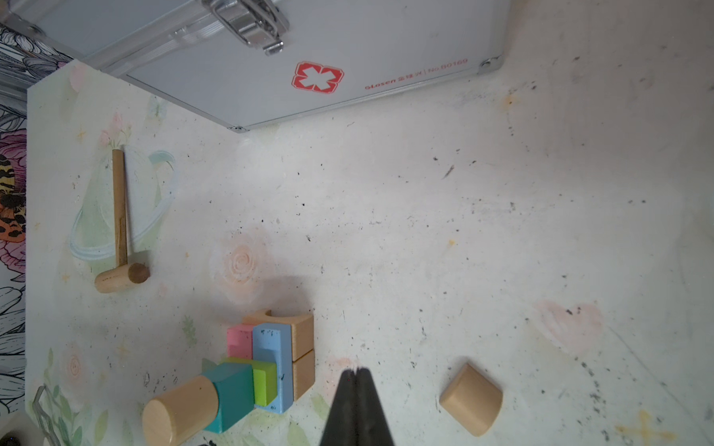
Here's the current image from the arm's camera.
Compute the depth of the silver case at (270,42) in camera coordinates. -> 6.0 inches
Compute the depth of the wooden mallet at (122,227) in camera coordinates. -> 13.9 inches
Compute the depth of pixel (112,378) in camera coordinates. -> 14.4 inches
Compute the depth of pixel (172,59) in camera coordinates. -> 6.8 inches
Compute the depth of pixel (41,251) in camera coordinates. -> 18.3 inches
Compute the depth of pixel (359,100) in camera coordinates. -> 9.1 inches
